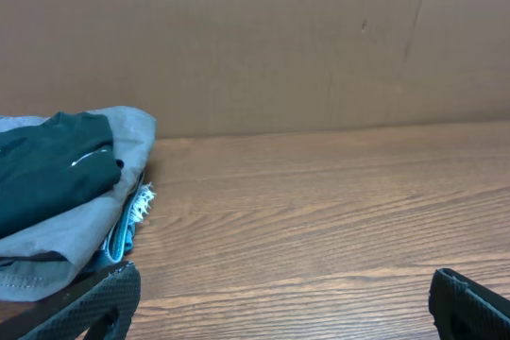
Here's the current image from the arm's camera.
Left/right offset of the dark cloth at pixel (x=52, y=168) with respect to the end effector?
Something like 22.2 cm to the left.
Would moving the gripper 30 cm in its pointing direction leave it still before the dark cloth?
No.
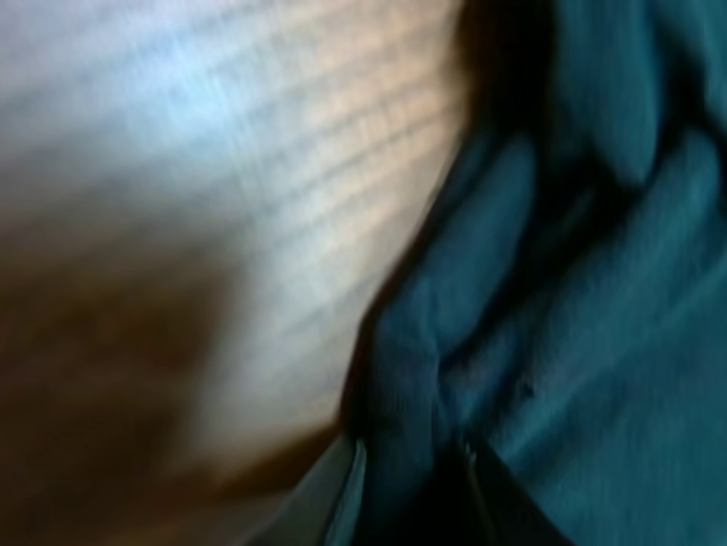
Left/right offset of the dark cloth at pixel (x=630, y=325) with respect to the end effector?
Something like 5.9 cm to the right.
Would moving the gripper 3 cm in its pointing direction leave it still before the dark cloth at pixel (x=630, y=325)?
Yes.
